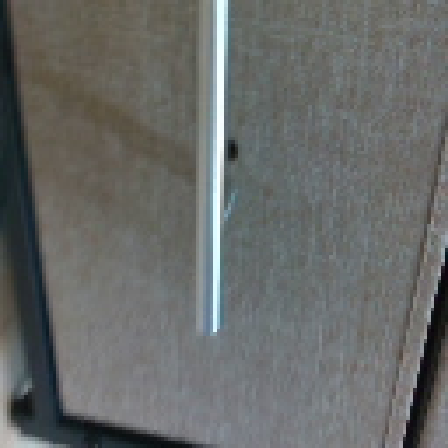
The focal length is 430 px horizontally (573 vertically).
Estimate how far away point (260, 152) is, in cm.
18.0
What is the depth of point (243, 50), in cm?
17.0
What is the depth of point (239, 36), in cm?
16.8
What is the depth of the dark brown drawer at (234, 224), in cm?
19.7
